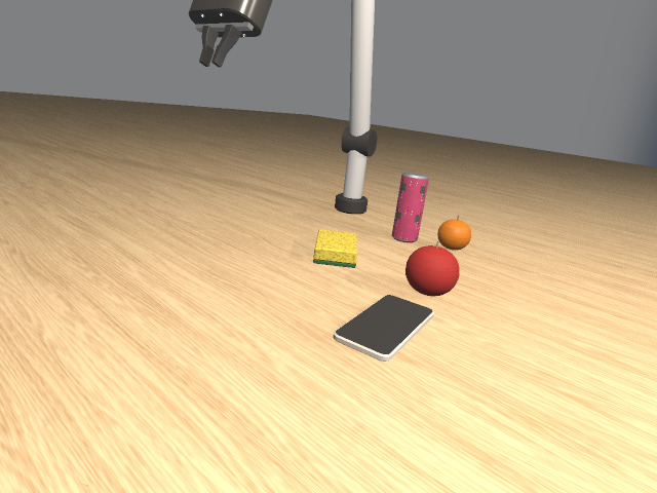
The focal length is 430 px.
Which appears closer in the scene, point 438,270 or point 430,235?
point 438,270

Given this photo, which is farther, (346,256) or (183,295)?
(346,256)

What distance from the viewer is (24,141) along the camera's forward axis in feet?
4.87

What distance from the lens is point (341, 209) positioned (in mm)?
1026

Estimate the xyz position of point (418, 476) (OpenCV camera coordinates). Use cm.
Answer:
(6.5, 16.7, 31.2)

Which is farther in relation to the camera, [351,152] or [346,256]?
[351,152]

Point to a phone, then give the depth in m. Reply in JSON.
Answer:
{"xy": [384, 327], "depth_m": 0.500}

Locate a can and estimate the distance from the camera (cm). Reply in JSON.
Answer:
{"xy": [410, 206], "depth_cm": 82.8}

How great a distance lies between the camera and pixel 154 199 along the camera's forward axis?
0.95 m

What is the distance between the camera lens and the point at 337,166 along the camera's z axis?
173.6cm

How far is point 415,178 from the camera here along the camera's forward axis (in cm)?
81.0

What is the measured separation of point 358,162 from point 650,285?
618mm

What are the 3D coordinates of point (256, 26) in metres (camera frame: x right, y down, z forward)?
(-0.086, -0.262, 0.511)

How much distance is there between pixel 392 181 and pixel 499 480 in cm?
130.4

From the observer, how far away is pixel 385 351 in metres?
0.45

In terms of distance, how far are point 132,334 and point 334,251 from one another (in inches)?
12.98

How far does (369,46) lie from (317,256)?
18.83 inches

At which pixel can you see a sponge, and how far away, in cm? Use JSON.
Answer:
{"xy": [336, 249], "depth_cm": 68.7}

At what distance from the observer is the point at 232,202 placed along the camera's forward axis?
100.1cm

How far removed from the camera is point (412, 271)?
60.0cm
